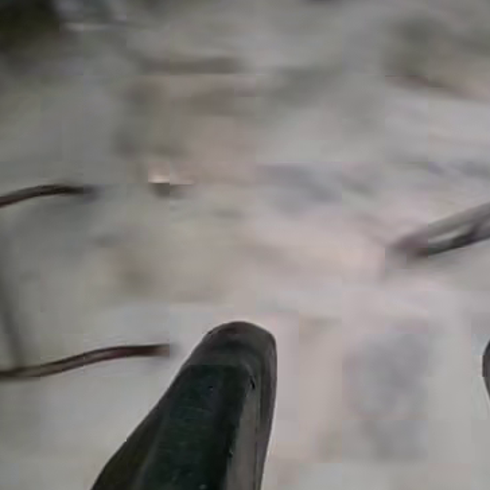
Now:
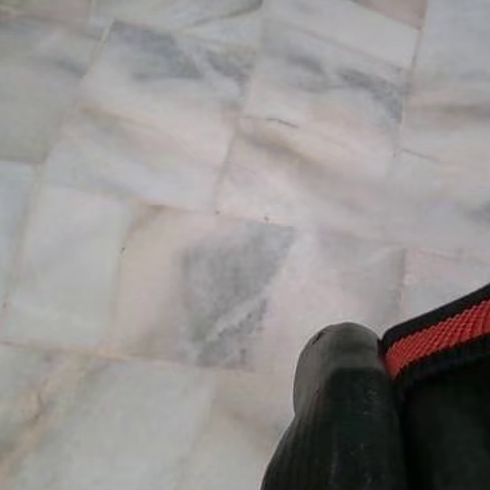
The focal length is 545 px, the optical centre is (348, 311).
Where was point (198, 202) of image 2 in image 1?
[351, 309]
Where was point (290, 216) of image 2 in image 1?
[434, 308]
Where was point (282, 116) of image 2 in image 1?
[412, 218]
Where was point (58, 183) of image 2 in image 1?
[235, 313]
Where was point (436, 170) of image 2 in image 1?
out of view
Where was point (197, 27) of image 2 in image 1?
[326, 156]
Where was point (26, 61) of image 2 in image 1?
[198, 216]
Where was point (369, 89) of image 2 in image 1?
[488, 176]
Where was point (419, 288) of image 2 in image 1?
out of view
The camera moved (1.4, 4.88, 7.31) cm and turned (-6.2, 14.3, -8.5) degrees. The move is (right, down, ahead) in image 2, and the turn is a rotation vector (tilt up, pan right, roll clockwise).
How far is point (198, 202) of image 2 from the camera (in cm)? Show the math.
Match in image 1: (351, 309)
Lens distortion: small
Corrected for the turn = (351, 309) rotated by (6.2, -14.3, 8.5) degrees = (217, 239)
Parallax in y = 239 − 202 = 37 px
Pixels from centre = 239 − 311 = -72 px
Depth = (focal length × move down − pixels from centre × move ahead) / parallax = (545 × 4.88 − (-72) × 7.31) / 37 = (2659.6 − (-526.32)) / 37 = 3185.92 / 37 = 86.1 cm
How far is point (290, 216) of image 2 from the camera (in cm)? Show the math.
Match in image 1: (434, 308)
Lens distortion: small
Corrected for the turn = (434, 308) rotated by (6.2, -14.3, 8.5) degrees = (301, 252)
Parallax in y = 252 − 216 = 36 px
Pixels from centre = 252 − 311 = -59 px
Depth = (focal length × move down − pixels from centre × move ahead) / parallax = (545 × 4.88 − (-59) × 7.31) / 36 = (2659.6 − (-431.29)) / 36 = 3090.89 / 36 = 85.9 cm
